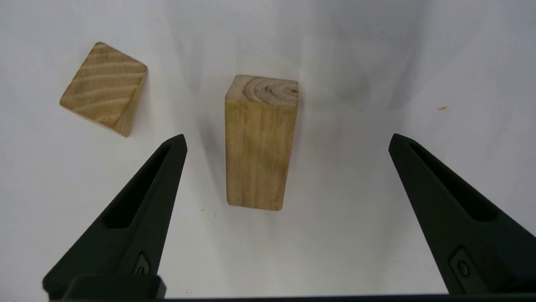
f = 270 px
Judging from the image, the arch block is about 6.4cm long.
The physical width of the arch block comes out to 2.9cm.
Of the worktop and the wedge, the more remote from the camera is the worktop.
